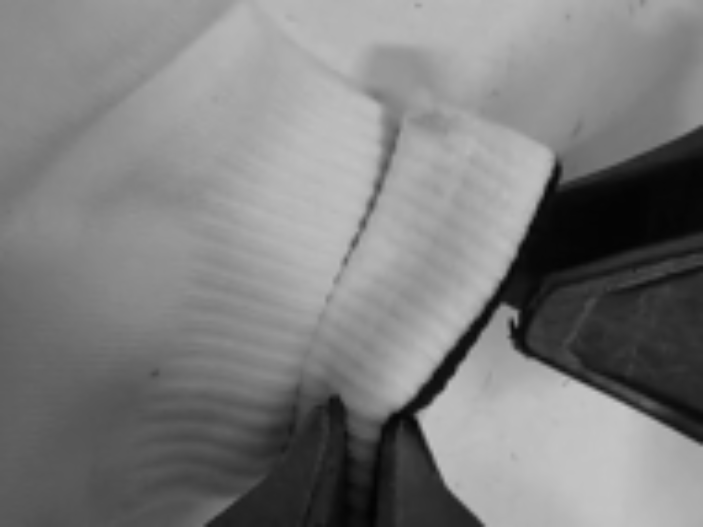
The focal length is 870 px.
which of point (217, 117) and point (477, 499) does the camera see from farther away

point (477, 499)

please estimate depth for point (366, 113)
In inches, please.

5.7 inches

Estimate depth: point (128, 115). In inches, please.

4.5 inches

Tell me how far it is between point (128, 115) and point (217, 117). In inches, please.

0.6 inches

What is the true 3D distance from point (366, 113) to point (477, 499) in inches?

5.3 inches

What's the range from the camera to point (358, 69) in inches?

6.0 inches

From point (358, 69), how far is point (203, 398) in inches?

2.4 inches

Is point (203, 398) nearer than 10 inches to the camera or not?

yes

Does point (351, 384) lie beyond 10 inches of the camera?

no

